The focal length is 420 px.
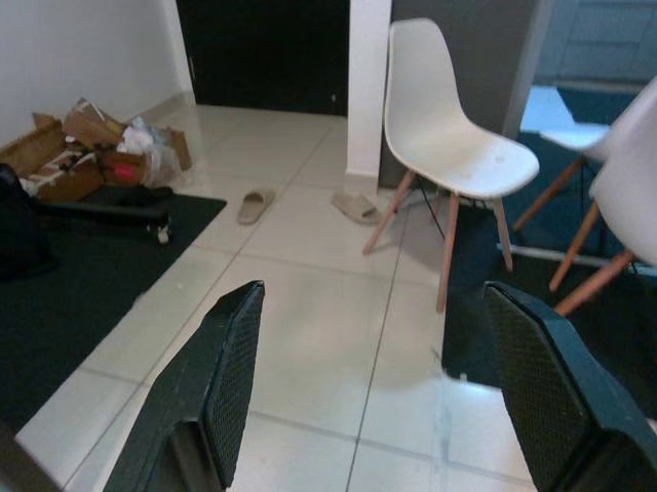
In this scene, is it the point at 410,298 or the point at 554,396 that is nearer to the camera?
the point at 554,396

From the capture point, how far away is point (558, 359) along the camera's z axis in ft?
0.246

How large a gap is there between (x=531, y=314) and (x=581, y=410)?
22 millimetres

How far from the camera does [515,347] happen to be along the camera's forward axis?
9.0cm

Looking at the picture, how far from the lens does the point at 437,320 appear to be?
1.130m

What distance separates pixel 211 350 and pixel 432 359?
3.373ft

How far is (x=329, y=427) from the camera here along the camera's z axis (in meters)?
0.894

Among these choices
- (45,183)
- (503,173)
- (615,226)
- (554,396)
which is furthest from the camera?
(45,183)

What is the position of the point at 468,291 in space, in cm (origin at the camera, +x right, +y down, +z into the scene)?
(41.1, 15.6, 121.8)

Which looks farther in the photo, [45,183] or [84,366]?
[45,183]

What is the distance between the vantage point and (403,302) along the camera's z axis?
46.74 inches

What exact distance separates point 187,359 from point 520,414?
0.069 m

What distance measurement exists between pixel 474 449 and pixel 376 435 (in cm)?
20.1

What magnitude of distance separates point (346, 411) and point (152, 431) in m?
0.932

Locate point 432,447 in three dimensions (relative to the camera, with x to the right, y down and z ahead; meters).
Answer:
(0.216, 0.431, 0.856)

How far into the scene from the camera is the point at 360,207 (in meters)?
1.548

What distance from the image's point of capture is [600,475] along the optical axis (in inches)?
2.68

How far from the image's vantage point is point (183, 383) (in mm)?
72

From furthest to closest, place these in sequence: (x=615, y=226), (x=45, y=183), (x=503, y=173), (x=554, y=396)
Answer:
1. (x=45, y=183)
2. (x=503, y=173)
3. (x=615, y=226)
4. (x=554, y=396)

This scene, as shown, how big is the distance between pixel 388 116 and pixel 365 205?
19.84 inches

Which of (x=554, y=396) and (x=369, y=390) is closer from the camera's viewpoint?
(x=554, y=396)

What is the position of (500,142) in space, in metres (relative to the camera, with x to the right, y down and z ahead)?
(0.487, -0.268, 1.178)

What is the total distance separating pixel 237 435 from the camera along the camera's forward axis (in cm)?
8.6
